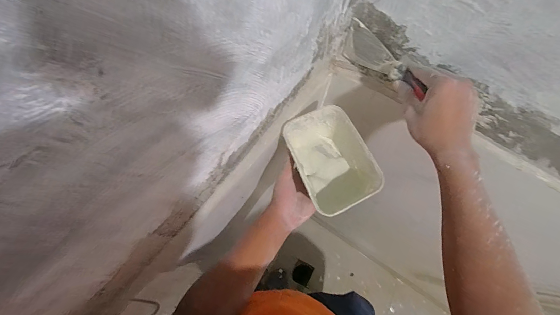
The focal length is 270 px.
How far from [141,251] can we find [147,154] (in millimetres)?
161

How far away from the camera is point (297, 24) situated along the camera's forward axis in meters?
0.308

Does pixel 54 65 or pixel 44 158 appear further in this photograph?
pixel 44 158

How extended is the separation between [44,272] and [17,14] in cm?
18.9

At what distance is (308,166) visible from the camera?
19.94 inches

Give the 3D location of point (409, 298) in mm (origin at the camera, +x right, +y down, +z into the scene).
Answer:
(651, 708, 1364)

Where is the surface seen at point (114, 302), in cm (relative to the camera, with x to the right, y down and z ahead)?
(-20.9, 18.3, 34.3)

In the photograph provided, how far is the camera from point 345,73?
0.523 meters

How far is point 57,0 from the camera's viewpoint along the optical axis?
0.363ft

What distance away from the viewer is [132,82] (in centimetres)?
16.8

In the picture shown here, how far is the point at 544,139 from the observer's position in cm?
40.1

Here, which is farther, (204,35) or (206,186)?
(206,186)

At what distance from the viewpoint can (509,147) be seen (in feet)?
1.451

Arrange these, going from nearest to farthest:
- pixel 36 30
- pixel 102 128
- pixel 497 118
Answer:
pixel 36 30 < pixel 102 128 < pixel 497 118

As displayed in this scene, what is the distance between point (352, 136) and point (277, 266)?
1.125 meters

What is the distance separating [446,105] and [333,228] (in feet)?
3.821

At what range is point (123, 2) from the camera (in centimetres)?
13.4

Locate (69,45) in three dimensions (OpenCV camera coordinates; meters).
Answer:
(-0.097, -0.052, 0.125)

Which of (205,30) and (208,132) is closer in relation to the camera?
(205,30)

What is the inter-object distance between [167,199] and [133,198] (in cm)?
5.6

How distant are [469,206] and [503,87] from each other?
0.184 metres

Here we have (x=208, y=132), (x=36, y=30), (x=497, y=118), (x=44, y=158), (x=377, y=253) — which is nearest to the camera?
(x=36, y=30)

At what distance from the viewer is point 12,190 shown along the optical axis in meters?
0.144
